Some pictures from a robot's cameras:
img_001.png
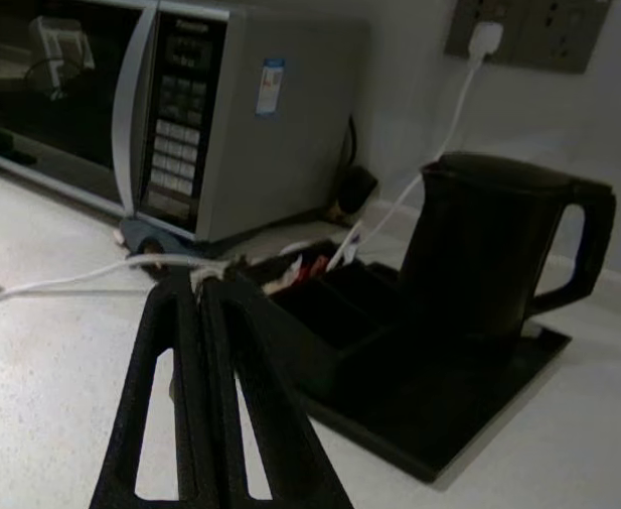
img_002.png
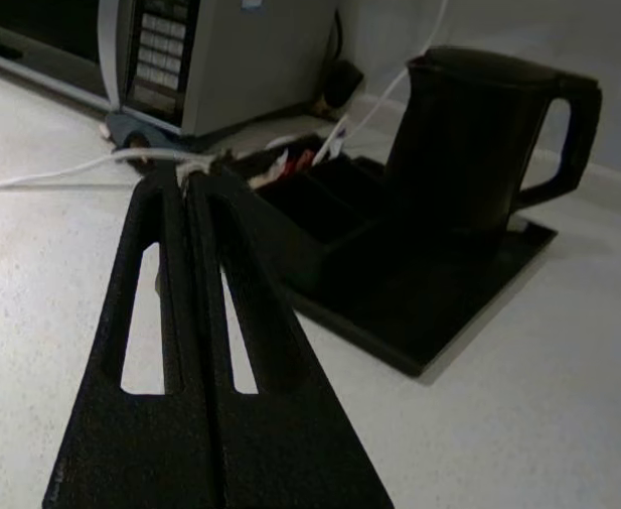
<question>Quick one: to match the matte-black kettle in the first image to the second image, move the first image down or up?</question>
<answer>up</answer>
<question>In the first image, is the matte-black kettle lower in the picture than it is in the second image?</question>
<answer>yes</answer>
